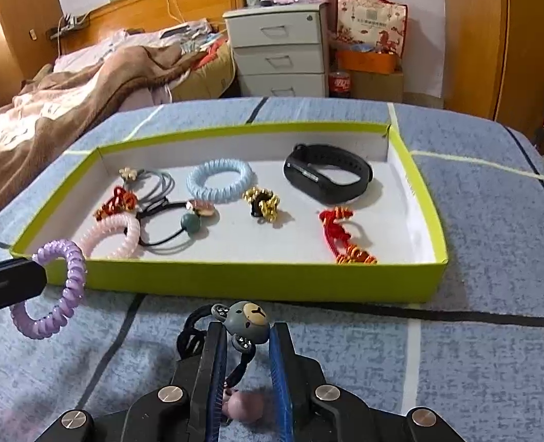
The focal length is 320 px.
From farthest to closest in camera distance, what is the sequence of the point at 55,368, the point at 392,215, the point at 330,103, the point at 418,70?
the point at 418,70
the point at 330,103
the point at 392,215
the point at 55,368

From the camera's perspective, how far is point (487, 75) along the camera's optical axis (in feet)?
2.581

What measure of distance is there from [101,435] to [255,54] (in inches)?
55.25

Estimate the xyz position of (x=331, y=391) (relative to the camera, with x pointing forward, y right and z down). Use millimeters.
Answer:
(75, 17, 45)

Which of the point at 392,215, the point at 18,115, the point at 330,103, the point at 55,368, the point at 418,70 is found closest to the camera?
the point at 55,368

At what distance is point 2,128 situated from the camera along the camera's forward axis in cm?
92.3

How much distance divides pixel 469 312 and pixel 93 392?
0.679 ft

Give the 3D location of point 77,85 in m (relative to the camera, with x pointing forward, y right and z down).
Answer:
(1.158, -0.867, -0.651)

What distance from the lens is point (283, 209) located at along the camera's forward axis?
0.219 m

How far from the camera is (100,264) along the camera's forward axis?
0.513 feet

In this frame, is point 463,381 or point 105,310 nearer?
point 463,381

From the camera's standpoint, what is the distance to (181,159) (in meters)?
0.279

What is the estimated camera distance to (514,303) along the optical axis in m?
0.142

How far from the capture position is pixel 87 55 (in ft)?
4.927

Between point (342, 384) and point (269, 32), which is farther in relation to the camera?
point (269, 32)

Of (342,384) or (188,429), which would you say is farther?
(342,384)

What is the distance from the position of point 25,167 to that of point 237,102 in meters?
0.480

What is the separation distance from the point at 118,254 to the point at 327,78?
1.350 m

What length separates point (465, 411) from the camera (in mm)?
107

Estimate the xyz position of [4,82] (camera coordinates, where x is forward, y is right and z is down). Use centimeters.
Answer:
(154.0, -191.9, -111.3)

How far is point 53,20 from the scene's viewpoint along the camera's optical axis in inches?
62.26

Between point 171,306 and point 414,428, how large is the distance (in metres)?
0.142

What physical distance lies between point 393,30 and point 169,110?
1.351 meters
